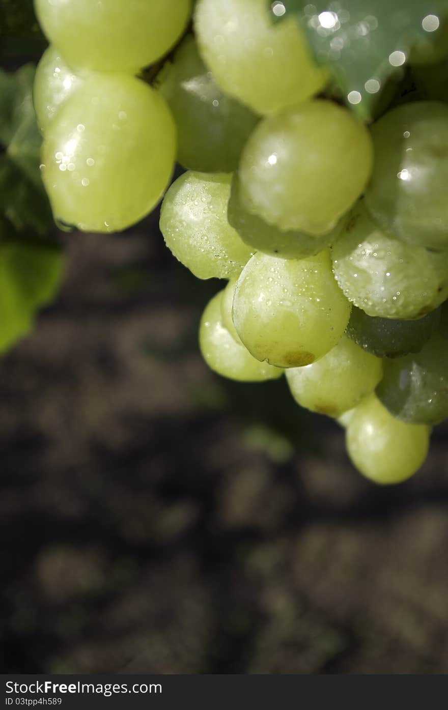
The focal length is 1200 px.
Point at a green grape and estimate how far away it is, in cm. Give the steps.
Pixel: (109, 154)
Edges: (83, 231), (133, 77)
Apparent span = √((133 − 83)² + (231 − 77)²) = 162 px
Actual span ≈ 1.9 cm
Distance = focal length × actual span / apparent span = 1200 × 1.9 / 162 = 14.1 cm
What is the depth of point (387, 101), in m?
0.146
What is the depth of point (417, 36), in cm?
12.5
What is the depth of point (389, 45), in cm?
12.6
